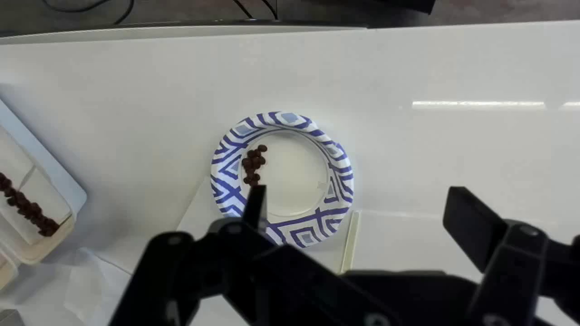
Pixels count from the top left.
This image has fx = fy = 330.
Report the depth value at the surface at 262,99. 35 cm, roughly.
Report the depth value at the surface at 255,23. 34 cm, roughly.
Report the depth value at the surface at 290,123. 32 cm, roughly.
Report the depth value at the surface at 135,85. 37 cm, roughly.
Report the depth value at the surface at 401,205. 36 cm, roughly.
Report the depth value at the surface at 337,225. 34 cm, roughly.
